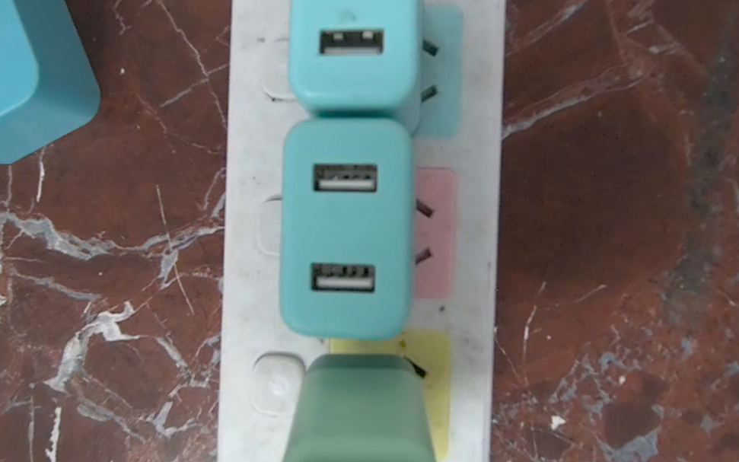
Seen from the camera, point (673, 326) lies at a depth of 6.7 inches.
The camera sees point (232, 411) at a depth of 5.9 inches.
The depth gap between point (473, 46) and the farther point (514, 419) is 1.3 inches.
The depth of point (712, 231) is 6.6 inches.
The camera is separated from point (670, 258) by 6.7 inches.
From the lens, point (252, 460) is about 5.9 inches away.
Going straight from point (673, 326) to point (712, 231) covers 1.2 inches.
